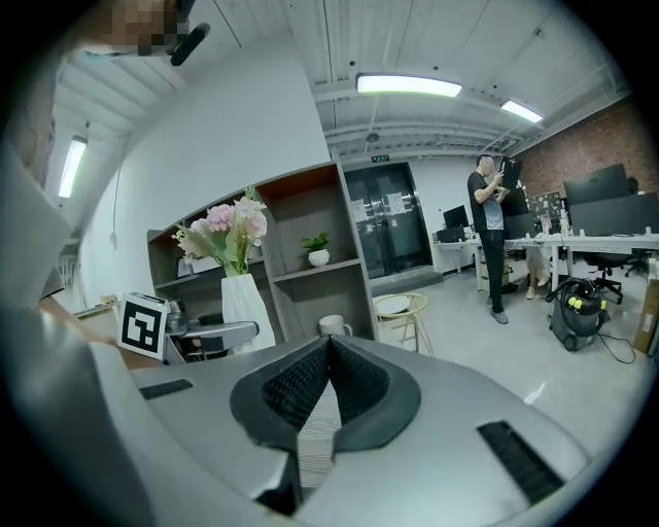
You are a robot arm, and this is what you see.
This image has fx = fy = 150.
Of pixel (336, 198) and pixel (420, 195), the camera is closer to pixel (336, 198).
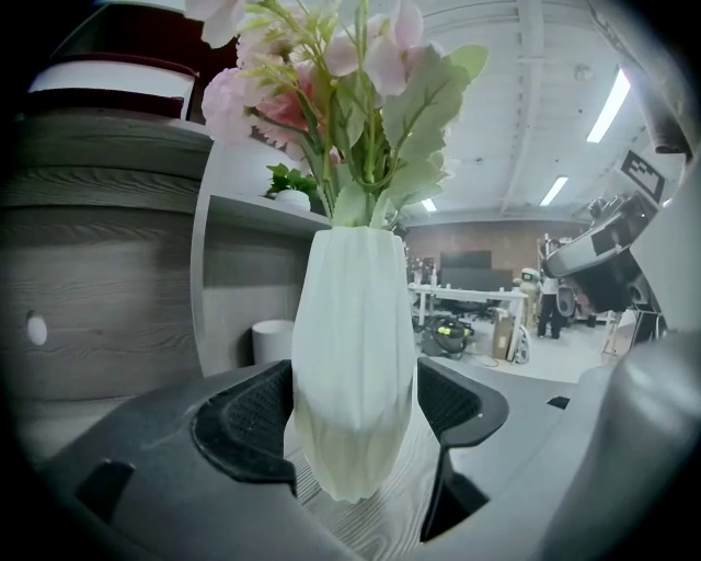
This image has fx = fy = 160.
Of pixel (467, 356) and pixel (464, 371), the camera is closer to pixel (464, 371).
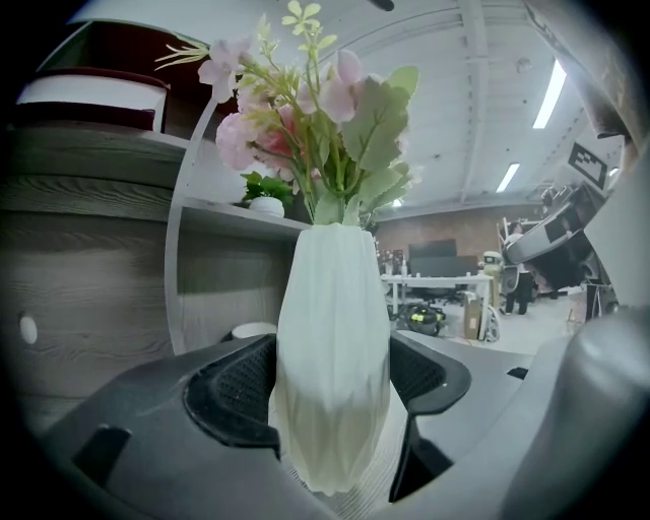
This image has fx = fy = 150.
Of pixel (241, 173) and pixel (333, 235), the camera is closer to pixel (333, 235).
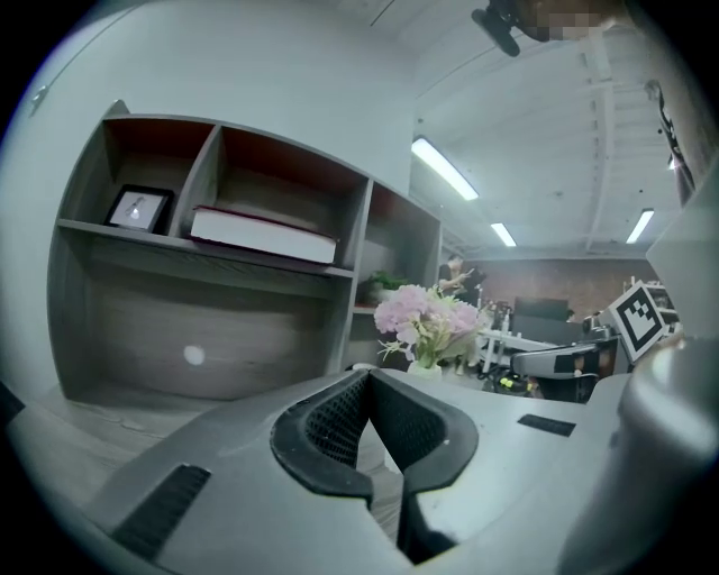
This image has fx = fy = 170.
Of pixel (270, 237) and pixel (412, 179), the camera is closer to pixel (270, 237).
